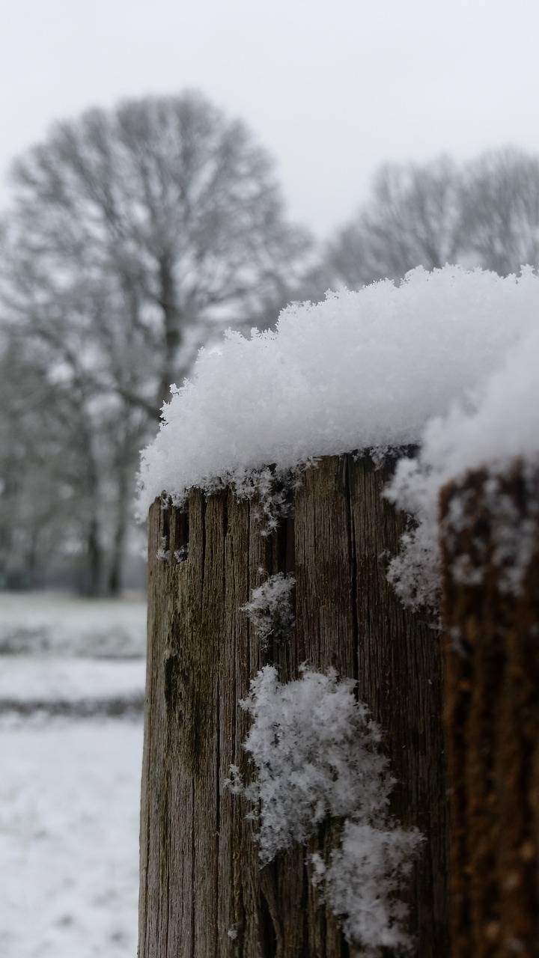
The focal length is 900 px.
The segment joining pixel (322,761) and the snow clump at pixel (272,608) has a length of 2.0 inches.
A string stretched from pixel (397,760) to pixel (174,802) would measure 4.0 inches.
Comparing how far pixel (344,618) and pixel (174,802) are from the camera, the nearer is pixel (344,618).
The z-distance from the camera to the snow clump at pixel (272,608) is 11.5 inches.
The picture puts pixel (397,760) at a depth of 10.4 inches.
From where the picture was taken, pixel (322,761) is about 10.9 inches away.
